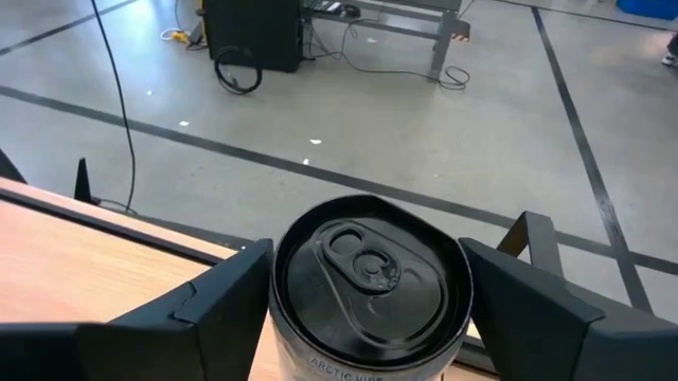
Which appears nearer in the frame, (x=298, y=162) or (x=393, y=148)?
(x=298, y=162)

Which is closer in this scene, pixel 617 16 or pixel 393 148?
pixel 393 148

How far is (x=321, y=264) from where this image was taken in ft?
0.314

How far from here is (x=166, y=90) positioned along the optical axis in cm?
203.2

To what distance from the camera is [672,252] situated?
4.872ft

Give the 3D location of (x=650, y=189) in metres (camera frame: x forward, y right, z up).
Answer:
(1.766, 1.627, 0.011)

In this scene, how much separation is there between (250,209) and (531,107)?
1944 millimetres

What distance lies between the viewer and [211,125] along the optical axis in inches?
71.91

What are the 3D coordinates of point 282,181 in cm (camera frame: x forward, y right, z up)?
(157.5, -25.1, 4.8)

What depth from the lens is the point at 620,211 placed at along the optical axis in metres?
1.643

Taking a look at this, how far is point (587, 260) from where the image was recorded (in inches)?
56.02

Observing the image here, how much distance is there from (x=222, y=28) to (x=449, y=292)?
7.661 ft

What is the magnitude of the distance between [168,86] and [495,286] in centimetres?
233.6

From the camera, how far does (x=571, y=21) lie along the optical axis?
3.503 m

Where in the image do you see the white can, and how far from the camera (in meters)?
(370,264), 0.096 meters

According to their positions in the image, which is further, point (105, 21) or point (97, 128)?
point (105, 21)

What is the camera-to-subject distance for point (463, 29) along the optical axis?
3.092 metres

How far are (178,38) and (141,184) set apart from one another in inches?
60.43
